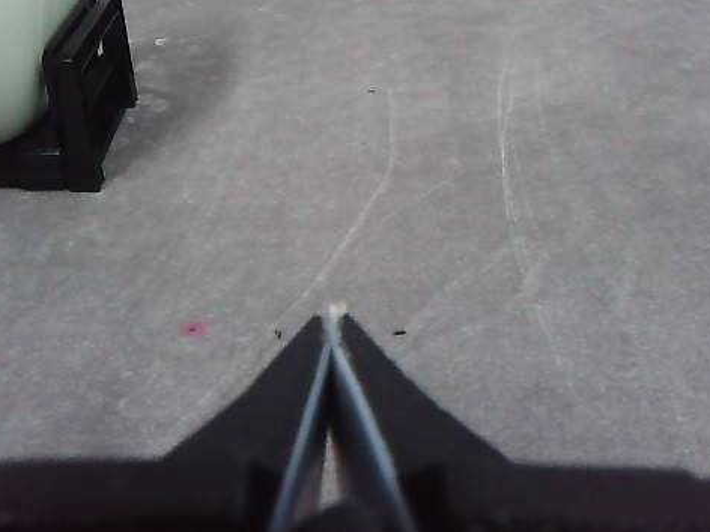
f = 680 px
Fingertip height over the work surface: 116 millimeters.
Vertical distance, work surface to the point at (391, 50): 0 millimeters.
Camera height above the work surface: 213 millimeters.
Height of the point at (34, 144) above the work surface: 25 millimeters.
